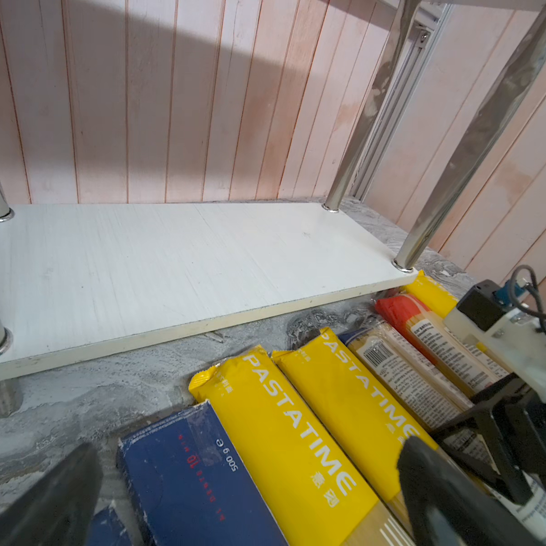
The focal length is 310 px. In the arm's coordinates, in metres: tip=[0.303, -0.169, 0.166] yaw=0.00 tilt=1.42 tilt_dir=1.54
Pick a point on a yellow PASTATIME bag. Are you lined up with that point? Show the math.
Yellow PASTATIME bag: pixel (319, 497)
Where the gripper would land if it went straight down: below the picture
Offset right in the picture ≈ 0.079 m
Offset up in the picture ≈ 0.044 m
Picture right, in the arm's axes = (cos(yaw), sin(yaw)) = (cos(0.00), sin(0.00)) = (1.000, 0.000)
Picture up, in the arm's axes = (-sin(yaw), cos(yaw)) = (0.000, 1.000)
Move = offset right * picture right + offset up * picture up = 0.079 * (1.000, 0.000) + 0.044 * (0.000, 1.000) = (0.079, 0.044) m
Target = tip + move = (0.303, -0.169) + (0.079, 0.044) = (0.382, -0.125) m
Length of the move = sqrt(0.079^2 + 0.044^2) = 0.090 m
Lined up (within 0.02 m)? 0.090 >= 0.02, so no
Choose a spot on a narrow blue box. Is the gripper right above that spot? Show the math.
Narrow blue box: pixel (195, 495)
Where the gripper would land if it went straight down: below the picture
Offset right in the picture ≈ -0.007 m
Offset up in the picture ≈ 0.035 m
Picture right, in the arm's axes = (cos(yaw), sin(yaw)) = (cos(0.00), sin(0.00)) = (1.000, 0.000)
Picture up, in the arm's axes = (-sin(yaw), cos(yaw)) = (0.000, 1.000)
Move = offset right * picture right + offset up * picture up = -0.007 * (1.000, 0.000) + 0.035 * (0.000, 1.000) = (-0.007, 0.035) m
Target = tip + move = (0.303, -0.169) + (-0.007, 0.035) = (0.296, -0.134) m
Length of the move = sqrt((-0.007)^2 + 0.035^2) = 0.036 m
Lined up (within 0.02 m)? 0.036 >= 0.02, so no
